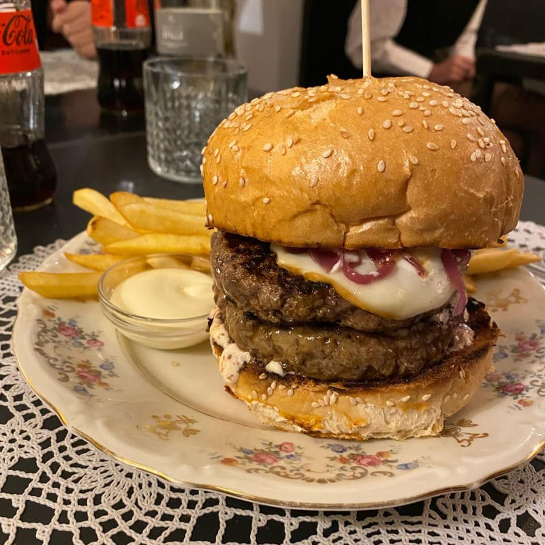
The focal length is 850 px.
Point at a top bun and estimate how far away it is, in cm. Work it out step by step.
Location: (362, 168)
Edge pixels: (201, 165), (520, 171)
Span in the image = √((520 - 201)² + (171 - 165)²) = 319 px
True span ≈ 11.6 cm
Depth = focal length · true span / span in the image = 850 · 11.6 / 319 = 30.9 cm
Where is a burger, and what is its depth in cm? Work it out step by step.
Location: (354, 253)
Edge pixels: (335, 436), (373, 79)
Span in the image = √((373 - 335)² + (436 - 79)²) = 359 px
True span ≈ 13.5 cm
Depth = focal length · true span / span in the image = 850 · 13.5 / 359 = 32.0 cm
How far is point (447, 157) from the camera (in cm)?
30.2
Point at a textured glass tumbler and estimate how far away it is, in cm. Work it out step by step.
Location: (187, 110)
Edge pixels: (159, 175), (209, 59)
Span in the image = √((209 - 159)² + (175 - 59)²) = 126 px
True span ≈ 8.5 cm
Depth = focal length · true span / span in the image = 850 · 8.5 / 126 = 57.3 cm
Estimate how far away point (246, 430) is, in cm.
32.8
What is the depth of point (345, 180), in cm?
29.9
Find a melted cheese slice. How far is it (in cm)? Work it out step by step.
Location: (381, 290)
Edge pixels: (277, 263), (453, 291)
Span in the image = √((453 - 277)² + (291 - 263)²) = 178 px
True span ≈ 6.6 cm
Depth = focal length · true span / span in the image = 850 · 6.6 / 178 = 31.5 cm
